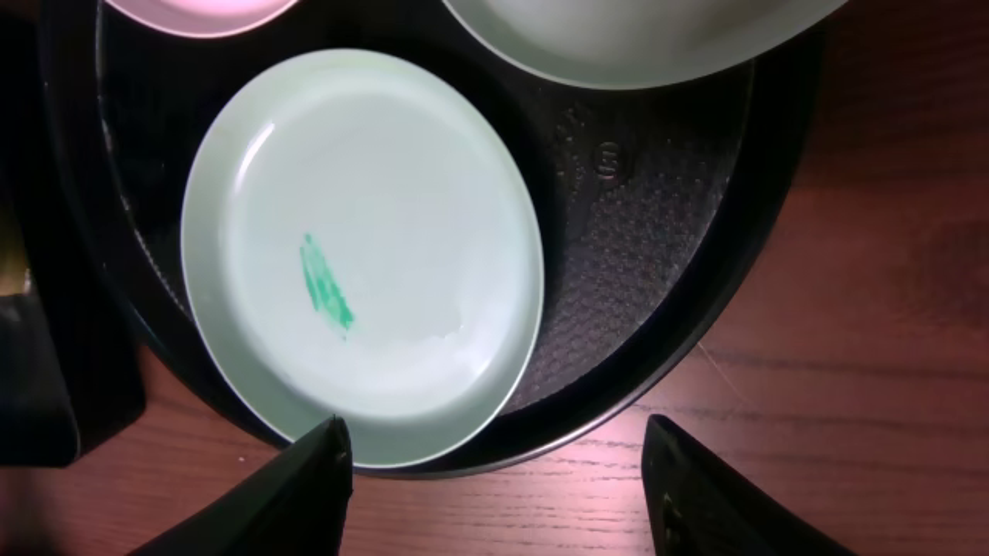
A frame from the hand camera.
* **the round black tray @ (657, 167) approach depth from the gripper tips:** 11.9 centimeters
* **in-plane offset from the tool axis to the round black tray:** Right 6.3 centimeters; up 3.0 centimeters
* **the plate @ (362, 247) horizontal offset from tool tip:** Left 6.1 centimeters
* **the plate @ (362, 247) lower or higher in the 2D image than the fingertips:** Higher
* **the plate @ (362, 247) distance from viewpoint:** 23.6 centimeters
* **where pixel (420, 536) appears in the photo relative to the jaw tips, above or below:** Below
